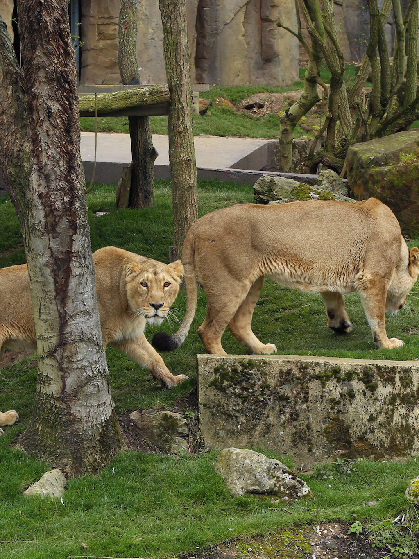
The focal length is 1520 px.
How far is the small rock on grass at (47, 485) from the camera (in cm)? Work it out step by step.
Opposite edges: (23, 492), (64, 491)
True size ≈ 28.5 cm
Size in pixels = sqrt((64 - 23)^2 + (492 - 491)^2) = 41 px
Distance = focal length * true size / size in pixels = 1520 * 28.5 / 41 = 1056.6 cm
